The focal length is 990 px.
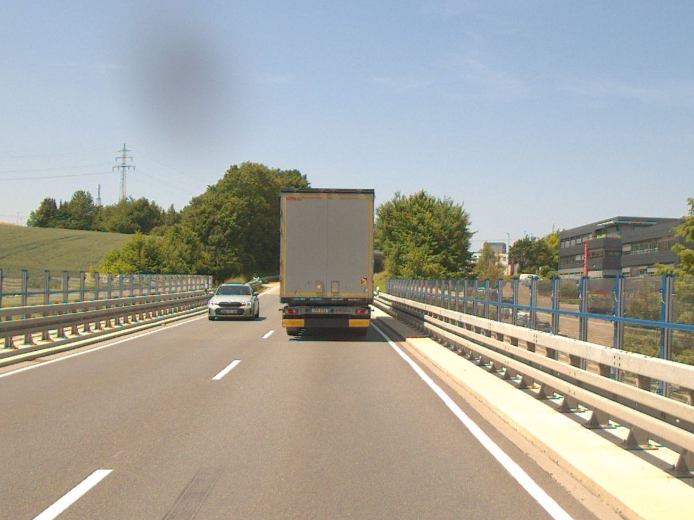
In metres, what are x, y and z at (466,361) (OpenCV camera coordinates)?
(2.28, 1.85, 18.81)

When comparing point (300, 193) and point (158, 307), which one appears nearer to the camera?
point (300, 193)

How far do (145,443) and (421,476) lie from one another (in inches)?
119

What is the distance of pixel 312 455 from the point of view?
9060mm

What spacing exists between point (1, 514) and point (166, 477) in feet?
5.02

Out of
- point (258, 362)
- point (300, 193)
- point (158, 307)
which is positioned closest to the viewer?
point (258, 362)

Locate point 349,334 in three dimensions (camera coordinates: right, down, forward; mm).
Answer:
(71, 2105, 29214)

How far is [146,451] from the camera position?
921cm

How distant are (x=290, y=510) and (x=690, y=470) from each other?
318 cm

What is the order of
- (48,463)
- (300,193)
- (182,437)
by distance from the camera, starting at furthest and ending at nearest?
(300,193) → (182,437) → (48,463)

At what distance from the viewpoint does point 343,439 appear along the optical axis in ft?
33.1

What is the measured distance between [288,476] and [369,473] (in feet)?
2.28

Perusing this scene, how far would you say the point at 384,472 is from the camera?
27.5 ft

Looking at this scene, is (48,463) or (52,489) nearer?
(52,489)

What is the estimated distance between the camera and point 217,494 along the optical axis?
294 inches

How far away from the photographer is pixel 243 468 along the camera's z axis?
334 inches

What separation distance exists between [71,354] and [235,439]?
1178cm

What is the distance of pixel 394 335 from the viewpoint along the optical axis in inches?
1152

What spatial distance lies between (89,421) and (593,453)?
18.7 ft

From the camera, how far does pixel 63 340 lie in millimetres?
23628

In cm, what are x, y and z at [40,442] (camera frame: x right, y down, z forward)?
(-305, 174, 984)

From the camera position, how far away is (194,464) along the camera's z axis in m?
8.67

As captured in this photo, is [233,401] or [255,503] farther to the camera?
[233,401]
